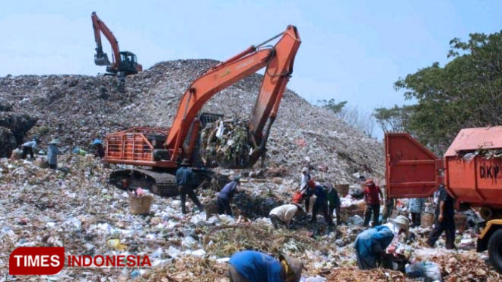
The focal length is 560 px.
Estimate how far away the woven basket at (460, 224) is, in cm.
1024.2
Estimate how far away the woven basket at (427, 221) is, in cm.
1063.3
